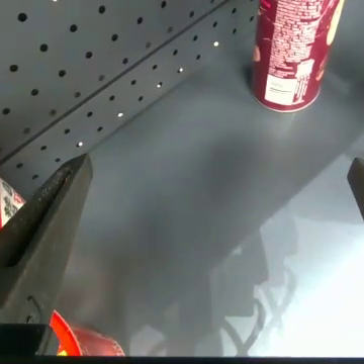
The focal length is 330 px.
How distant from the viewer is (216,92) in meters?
0.329

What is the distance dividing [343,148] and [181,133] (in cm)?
14.7

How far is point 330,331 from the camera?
229 millimetres

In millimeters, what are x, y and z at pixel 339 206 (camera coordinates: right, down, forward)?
(129, 21, 266)

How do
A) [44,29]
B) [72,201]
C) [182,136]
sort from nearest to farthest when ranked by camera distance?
[72,201] → [44,29] → [182,136]

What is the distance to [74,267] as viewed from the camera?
0.897 ft

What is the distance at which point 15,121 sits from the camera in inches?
10.03

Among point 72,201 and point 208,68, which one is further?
point 208,68

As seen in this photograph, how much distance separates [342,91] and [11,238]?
1.044 feet

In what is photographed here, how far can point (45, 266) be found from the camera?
87mm

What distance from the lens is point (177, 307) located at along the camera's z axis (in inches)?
9.81

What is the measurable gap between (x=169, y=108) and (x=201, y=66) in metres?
0.059

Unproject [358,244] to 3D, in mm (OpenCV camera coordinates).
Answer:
(138, 49, 252)

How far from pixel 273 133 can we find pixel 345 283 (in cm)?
14.0

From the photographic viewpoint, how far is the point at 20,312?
0.074m

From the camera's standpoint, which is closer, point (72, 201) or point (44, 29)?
point (72, 201)

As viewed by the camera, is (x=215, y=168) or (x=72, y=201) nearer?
(x=72, y=201)

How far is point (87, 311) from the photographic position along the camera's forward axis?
257mm

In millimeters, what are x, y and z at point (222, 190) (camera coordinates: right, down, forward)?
(35, 8, 284)

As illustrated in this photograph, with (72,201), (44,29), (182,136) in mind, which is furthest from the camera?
(182,136)

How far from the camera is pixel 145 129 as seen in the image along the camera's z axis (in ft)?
1.057

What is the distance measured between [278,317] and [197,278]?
6.6 centimetres

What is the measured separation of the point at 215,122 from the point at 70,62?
0.136 meters
